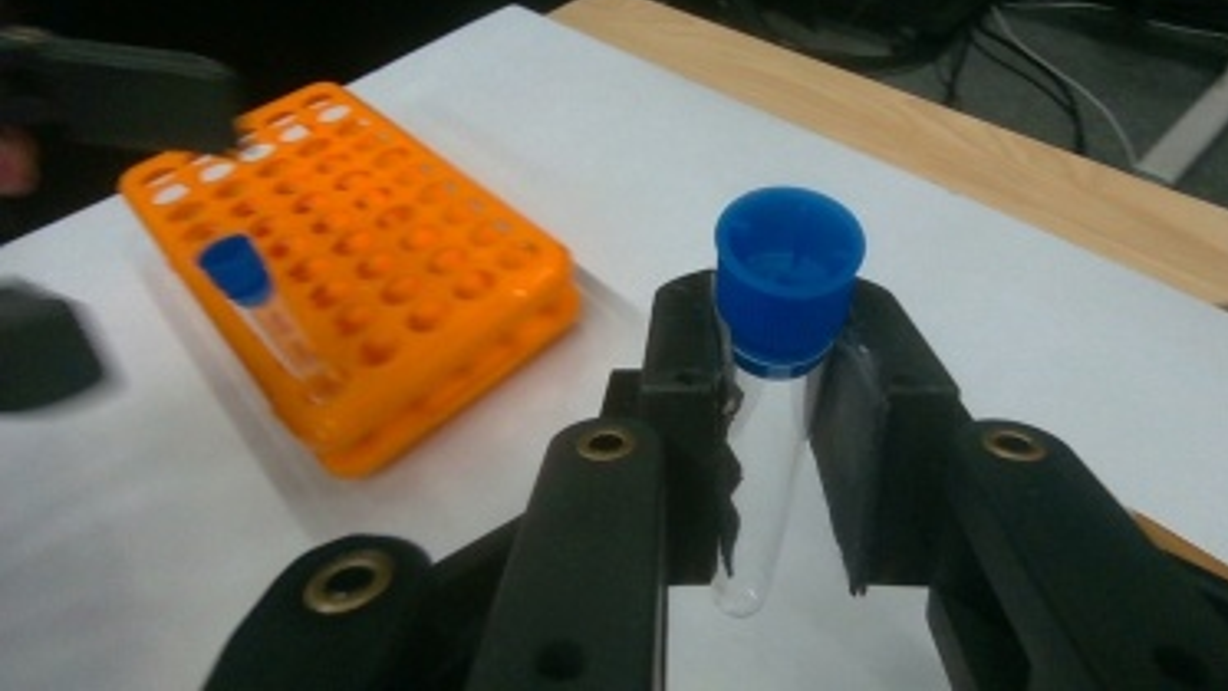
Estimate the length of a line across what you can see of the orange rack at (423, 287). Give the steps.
Real size ≈ 12.2 cm
Edges: (227, 339), (460, 172)
Apparent size = √((460 - 227)² + (339 - 172)²) = 287 px
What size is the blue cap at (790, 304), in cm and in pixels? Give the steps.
Real size ≈ 2.2 cm
Edges: (790, 189), (790, 373)
Apparent size = 373 - 189 = 184 px
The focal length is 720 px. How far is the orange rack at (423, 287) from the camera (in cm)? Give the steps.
Depth = focal length × real size / apparent size = 720 × 12.2 / 287 = 30.6 cm
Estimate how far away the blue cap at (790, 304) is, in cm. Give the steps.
Depth = focal length × real size / apparent size = 720 × 2.2 / 184 = 8.6 cm
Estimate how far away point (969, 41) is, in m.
1.694
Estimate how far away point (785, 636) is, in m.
0.236
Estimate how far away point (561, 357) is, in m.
0.327
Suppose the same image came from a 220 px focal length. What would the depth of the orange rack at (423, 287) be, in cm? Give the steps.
Depth = focal length × real size / apparent size = 220 × 12.2 / 287 = 9.4 cm
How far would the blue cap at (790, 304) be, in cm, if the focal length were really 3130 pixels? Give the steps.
Depth = focal length × real size / apparent size = 3130 × 2.2 / 184 = 37.4 cm
